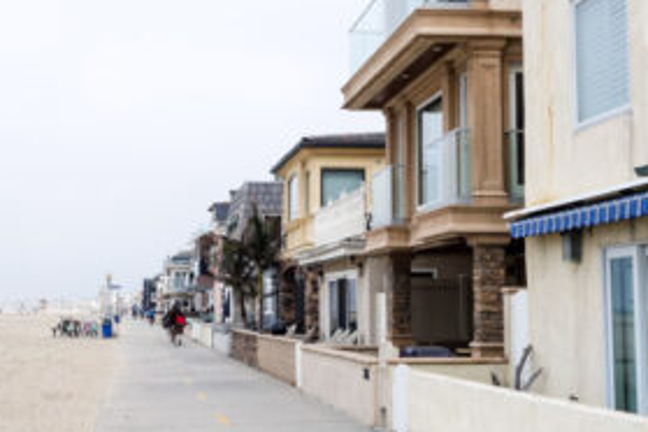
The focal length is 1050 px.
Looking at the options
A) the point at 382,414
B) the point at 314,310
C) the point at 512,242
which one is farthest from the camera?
the point at 314,310

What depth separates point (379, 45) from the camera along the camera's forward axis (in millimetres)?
20586

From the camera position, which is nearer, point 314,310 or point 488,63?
point 488,63

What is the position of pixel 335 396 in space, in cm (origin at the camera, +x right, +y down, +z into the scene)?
(19, 317, 1850)

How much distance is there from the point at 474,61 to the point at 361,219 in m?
7.61

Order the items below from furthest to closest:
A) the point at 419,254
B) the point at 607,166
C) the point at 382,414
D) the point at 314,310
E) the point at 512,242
the point at 314,310 > the point at 419,254 > the point at 512,242 > the point at 382,414 > the point at 607,166

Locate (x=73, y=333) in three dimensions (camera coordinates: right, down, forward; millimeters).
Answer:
(-13732, 6425, 56412)

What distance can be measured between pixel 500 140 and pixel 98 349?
29620mm

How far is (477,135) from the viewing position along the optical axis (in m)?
17.7

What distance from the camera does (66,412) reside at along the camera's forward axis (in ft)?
60.5

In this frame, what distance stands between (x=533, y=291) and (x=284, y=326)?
27.3m

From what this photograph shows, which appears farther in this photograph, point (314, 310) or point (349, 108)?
point (314, 310)

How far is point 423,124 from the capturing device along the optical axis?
2156 cm

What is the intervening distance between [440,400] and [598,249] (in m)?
2.55

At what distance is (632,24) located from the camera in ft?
37.4

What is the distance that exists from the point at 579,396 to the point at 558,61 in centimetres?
414

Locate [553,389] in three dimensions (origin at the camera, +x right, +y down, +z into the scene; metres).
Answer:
(2.83, 2.14, 13.23)

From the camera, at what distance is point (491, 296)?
17.6 metres

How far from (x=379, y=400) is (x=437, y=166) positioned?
5200 mm

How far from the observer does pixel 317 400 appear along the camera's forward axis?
20060 millimetres

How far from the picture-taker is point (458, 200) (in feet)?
58.8

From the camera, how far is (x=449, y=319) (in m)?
24.6

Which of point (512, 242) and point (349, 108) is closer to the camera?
point (512, 242)
